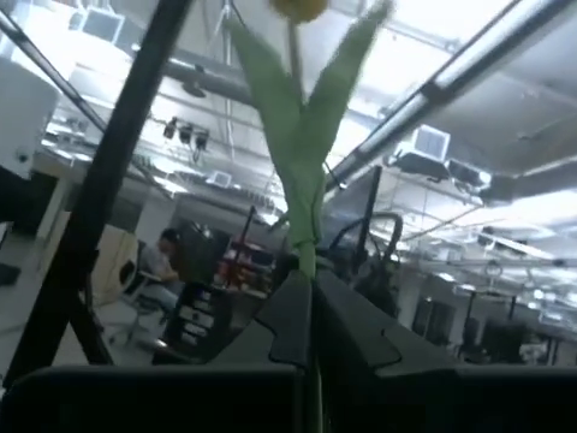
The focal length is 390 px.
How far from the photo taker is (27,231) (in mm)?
4818

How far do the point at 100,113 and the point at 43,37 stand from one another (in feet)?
2.86

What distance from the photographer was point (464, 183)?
13.910ft

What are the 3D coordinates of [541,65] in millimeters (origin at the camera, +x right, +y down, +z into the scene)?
(1776, -1062, 2794)

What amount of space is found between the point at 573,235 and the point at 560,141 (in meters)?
1.60

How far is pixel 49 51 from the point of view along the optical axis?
359.6cm

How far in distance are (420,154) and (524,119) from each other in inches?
34.36

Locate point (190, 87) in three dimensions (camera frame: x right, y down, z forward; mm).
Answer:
(-848, -1112, 3320)

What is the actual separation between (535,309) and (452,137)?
7.661 ft

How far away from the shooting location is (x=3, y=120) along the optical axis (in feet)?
11.17

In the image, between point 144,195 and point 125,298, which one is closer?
point 125,298

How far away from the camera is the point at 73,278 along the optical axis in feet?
1.54

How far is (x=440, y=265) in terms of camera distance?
15.760 ft

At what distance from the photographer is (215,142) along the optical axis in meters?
4.83

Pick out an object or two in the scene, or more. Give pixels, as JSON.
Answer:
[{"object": "bloom", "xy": [303, 10]}]

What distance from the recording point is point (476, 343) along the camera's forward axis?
447.7cm

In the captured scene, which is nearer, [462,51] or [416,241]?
[462,51]
